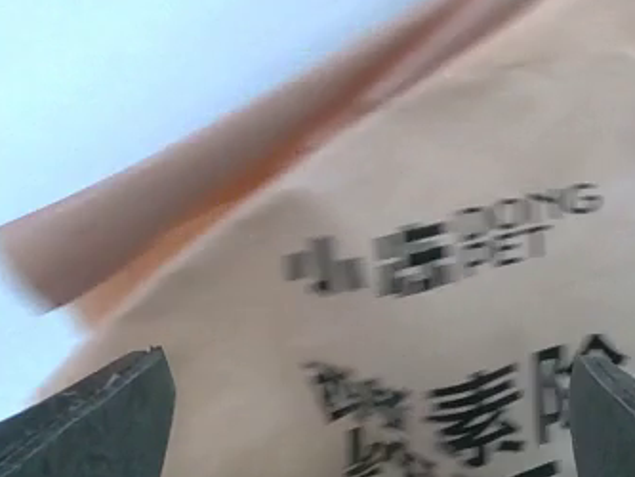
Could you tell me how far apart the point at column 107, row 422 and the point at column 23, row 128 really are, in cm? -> Roughly 28.4 cm.
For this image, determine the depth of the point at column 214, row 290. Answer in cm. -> Roughly 15.3 cm.
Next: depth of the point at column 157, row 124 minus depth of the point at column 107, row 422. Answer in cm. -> Roughly 25.9 cm.
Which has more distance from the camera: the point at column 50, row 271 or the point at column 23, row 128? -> The point at column 23, row 128.
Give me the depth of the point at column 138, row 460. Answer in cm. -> Roughly 13.4 cm.
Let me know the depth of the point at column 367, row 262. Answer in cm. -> Roughly 15.4 cm.
